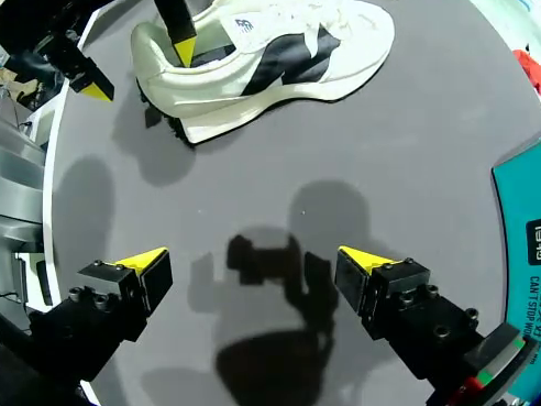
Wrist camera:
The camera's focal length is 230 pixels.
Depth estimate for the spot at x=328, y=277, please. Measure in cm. approximately 20.2 cm
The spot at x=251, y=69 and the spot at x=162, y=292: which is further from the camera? the spot at x=251, y=69
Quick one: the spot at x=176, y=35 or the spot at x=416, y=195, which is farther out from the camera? the spot at x=416, y=195
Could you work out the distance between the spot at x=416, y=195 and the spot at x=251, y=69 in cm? approximately 19.8 cm
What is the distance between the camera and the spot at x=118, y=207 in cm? approximately 22.7 cm
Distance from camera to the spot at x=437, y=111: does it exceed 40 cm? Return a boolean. false
